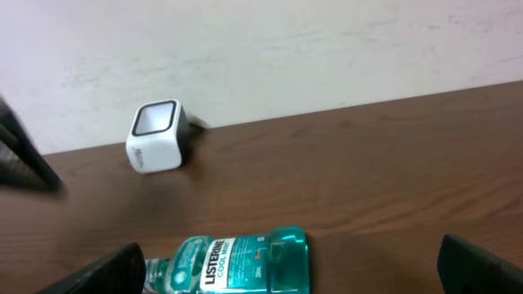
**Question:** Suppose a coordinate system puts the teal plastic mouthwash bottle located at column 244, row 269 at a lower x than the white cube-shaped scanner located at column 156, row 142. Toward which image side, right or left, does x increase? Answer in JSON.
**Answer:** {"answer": "left"}

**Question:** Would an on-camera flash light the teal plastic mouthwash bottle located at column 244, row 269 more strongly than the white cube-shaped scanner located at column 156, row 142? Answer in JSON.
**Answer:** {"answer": "yes"}

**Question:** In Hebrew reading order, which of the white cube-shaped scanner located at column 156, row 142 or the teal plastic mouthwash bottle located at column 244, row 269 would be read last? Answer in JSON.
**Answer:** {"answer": "the white cube-shaped scanner"}

